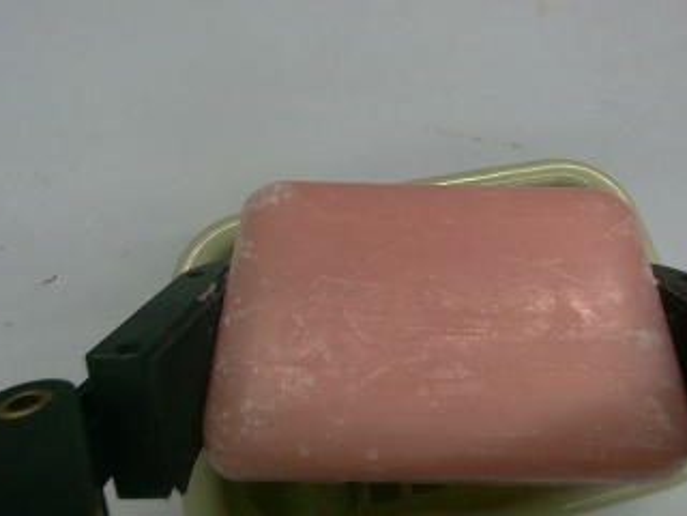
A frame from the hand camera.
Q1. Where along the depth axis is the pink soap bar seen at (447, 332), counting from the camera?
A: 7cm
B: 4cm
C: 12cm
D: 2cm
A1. A: 7cm

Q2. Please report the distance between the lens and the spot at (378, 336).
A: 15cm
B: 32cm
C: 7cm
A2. C: 7cm

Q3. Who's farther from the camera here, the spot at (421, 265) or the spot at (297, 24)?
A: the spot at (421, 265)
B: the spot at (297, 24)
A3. B: the spot at (297, 24)

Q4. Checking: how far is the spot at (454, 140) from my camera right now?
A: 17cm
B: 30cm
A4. A: 17cm

